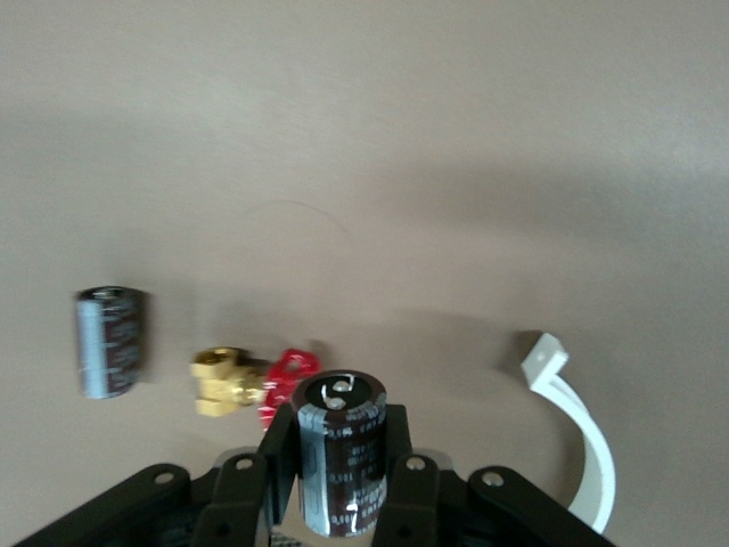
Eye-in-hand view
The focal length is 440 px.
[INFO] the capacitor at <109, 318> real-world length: 6 centimeters
